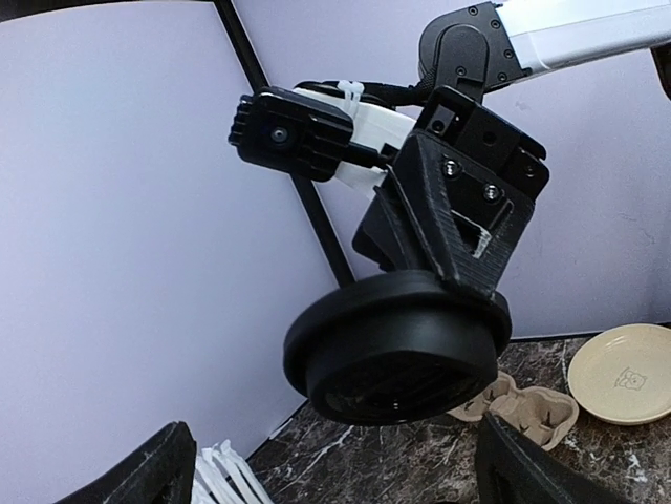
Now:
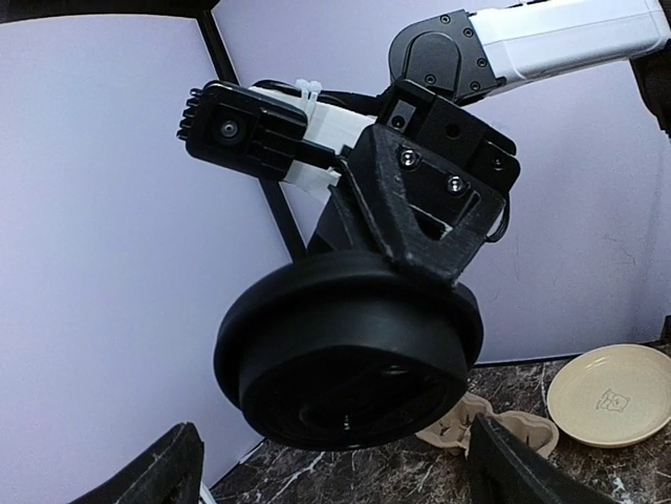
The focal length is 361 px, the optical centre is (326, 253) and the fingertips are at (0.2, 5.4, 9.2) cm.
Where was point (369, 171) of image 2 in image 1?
[417, 185]
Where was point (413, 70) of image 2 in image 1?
[444, 62]
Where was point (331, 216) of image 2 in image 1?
[379, 219]
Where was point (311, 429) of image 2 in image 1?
[367, 410]
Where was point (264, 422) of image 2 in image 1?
[330, 406]
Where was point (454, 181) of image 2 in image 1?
[490, 189]
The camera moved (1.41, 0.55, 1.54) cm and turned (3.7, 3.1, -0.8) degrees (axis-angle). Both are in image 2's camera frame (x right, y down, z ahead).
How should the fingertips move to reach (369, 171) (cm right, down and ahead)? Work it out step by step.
Same point in image 1: (417, 185)
Lens distortion: too large to triangulate
Depth ≈ 12.4 cm
Right of the camera = (x − centre x) × depth / focal length = (369 − 326) × 12.4 / 361 = 1.5 cm
Down from the camera = (y − centre y) × depth / focal length = (171 − 253) × 12.4 / 361 = -2.8 cm
Offset = (right, down, depth) − fingertips = (1.5, -2.8, 12.4) − (0.2, 5.4, 9.2) = (1.3, -8.2, 3.2) cm
Between the fingers? no
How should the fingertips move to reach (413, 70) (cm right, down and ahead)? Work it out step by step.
Same point in image 1: (444, 62)
Lens distortion: too large to triangulate
Depth ≈ 19.8 cm
Right of the camera ≈ 5.3 cm
Down from the camera ≈ -11.2 cm
Offset = (right, down, depth) − fingertips = (5.3, -11.2, 19.8) − (0.2, 5.4, 9.2) = (5.1, -16.6, 10.6) cm
Between the fingers? no
